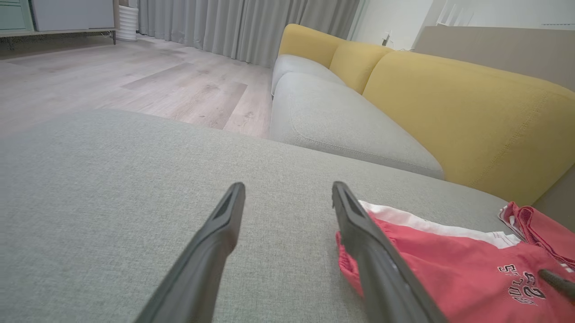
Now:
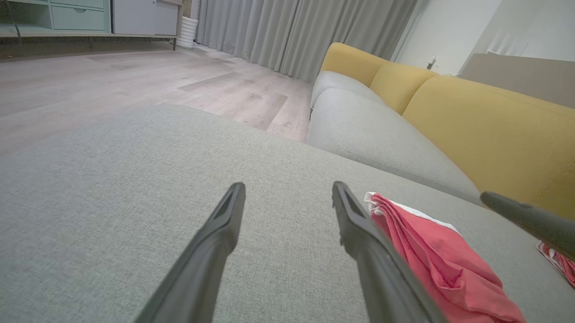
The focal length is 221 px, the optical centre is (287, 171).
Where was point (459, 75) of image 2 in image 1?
[412, 49]
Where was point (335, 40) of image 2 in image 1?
[290, 21]
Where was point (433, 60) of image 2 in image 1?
[387, 36]
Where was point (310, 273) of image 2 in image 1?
[257, 303]
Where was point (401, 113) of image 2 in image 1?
[361, 92]
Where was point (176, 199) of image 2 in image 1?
[81, 237]
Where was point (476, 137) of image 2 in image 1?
[433, 110]
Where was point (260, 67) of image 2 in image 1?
[215, 55]
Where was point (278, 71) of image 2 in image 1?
[235, 58]
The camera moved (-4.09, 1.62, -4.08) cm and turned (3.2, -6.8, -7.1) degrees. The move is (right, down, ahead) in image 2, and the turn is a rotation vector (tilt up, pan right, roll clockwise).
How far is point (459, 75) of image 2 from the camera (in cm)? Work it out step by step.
Match in image 1: (412, 49)
Lens distortion: too large to triangulate
Depth ≈ 160.8 cm
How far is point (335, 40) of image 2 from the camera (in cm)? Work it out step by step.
Match in image 1: (290, 21)
Lens distortion: small
Corrected for the turn = (290, 21) rotated by (-3.2, 6.8, 7.1) degrees = (333, 40)
Disparity in x = 333 − 335 = -2 px, too small to triangulate
Depth ≈ 329.9 cm
